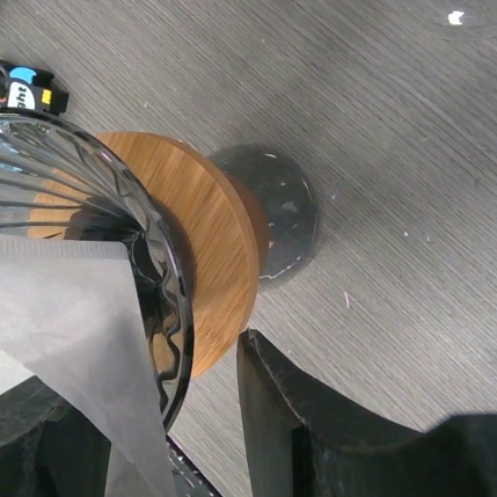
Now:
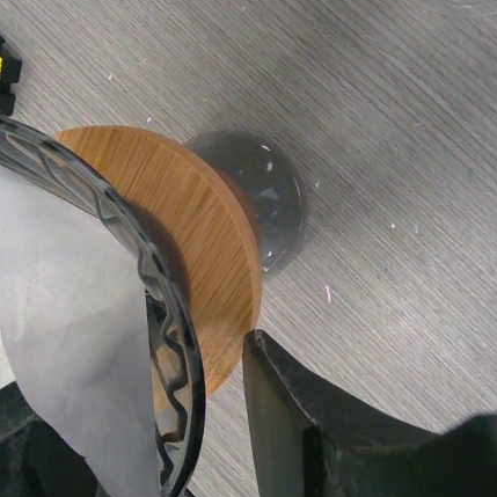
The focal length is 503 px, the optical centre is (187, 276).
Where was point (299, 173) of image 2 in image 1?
[316, 186]
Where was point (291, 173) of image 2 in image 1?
[307, 186]
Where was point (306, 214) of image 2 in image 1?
[320, 222]
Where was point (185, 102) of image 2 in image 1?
[212, 125]
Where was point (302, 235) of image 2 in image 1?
[321, 244]
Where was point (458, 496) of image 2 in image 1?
on the gripper
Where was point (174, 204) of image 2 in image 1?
[185, 197]
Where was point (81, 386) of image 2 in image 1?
moved
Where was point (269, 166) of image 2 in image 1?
[284, 181]
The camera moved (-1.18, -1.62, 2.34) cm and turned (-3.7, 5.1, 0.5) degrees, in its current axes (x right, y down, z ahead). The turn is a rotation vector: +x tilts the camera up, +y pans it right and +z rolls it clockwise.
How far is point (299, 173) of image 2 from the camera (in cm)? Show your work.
Same point in image 1: (316, 186)
Lens distortion: small
Without the rotation = (316, 186) rotated by (3.7, -5.1, -0.5) degrees = (270, 153)
Shift in x = 270 - 299 = -29 px
Pixels from centre = 270 - 187 = 83 px
Depth = (focal length * move right - pixels from centre * move ahead) / shift = (503 * (-1.18) - 83 * 2.34) / (-29) = (-593.54 - 194.22) / (-29) = -787.76 / (-29) = 27.2 cm
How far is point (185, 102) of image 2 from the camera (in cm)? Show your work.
Same point in image 1: (212, 125)
Lens distortion: small
Without the rotation = (212, 125) rotated by (3.7, -5.1, -0.5) degrees = (166, 89)
Shift in x = 166 - 185 = -19 px
Pixels from centre = 166 - 187 = -21 px
Depth = (focal length * move right - pixels from centre * move ahead) / shift = (503 * (-1.18) - (-21) * 2.34) / (-19) = (-593.54 - (-49.14)) / (-19) = -544.4 / (-19) = 28.7 cm
